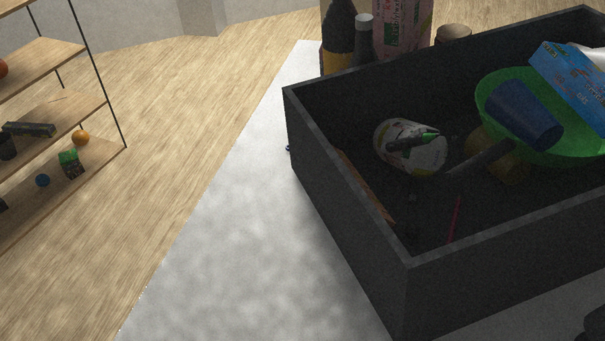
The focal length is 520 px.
Operator: What distance separates the marker located at (x=408, y=142) from the camera? Answer in centimetres.
Robot: Approximately 75.0 centimetres.
Operator: At what distance from the camera does the pencil located at (x=454, y=220) appear? Answer in centimetres.
Robot: About 79.7 centimetres from the camera.
Operator: Please tell me the depth of the surface at (x=588, y=253) as seen from the camera. Answer in centimetres.
Robot: About 67.7 centimetres from the camera.
